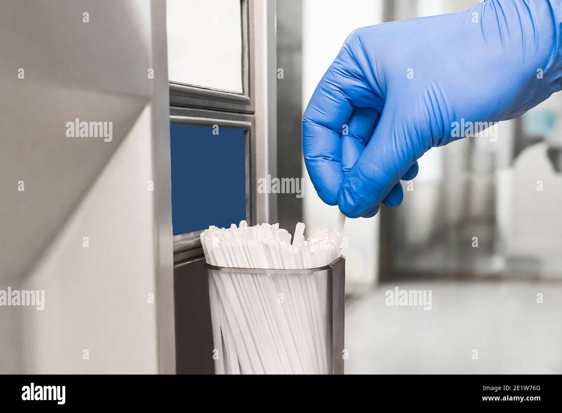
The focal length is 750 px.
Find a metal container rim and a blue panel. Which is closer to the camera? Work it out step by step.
Metal container rim: pixel (276, 271), depth ≈ 44.8 cm
Blue panel: pixel (207, 177), depth ≈ 52.9 cm
Compare the depths: 44.8 < 52.9
Closer: metal container rim
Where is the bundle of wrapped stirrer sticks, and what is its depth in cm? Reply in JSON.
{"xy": [269, 298], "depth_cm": 45.1}
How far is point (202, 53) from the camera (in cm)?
51.3
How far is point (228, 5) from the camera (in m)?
0.544
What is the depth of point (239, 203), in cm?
57.3
